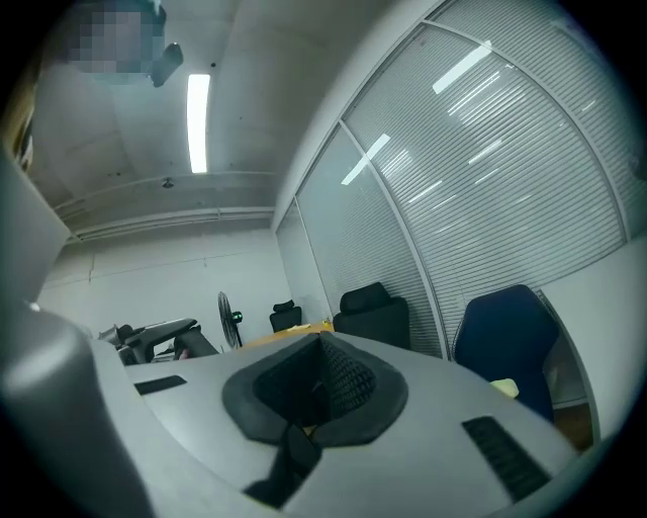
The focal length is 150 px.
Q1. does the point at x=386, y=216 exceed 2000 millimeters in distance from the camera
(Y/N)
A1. N.

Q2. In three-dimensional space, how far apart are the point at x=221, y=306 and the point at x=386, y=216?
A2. The distance is about 209.7 centimeters.

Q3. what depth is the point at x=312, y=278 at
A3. Somewhere near 183.8 centimeters.

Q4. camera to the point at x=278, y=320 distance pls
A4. That's 212.3 centimeters.

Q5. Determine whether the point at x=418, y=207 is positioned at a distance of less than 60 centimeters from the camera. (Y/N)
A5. N.

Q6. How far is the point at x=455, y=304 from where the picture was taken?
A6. Looks like 65.5 centimeters.

